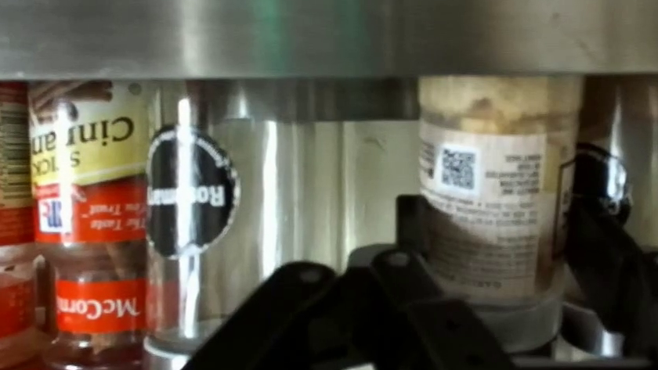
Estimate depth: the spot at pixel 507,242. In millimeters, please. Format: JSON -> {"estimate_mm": 135}
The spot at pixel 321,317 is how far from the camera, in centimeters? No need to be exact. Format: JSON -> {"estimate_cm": 11}
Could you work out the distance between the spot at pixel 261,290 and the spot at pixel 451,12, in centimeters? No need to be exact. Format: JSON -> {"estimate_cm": 7}
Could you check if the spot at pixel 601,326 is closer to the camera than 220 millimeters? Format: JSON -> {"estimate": true}
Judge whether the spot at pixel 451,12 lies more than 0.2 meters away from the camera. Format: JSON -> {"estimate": false}
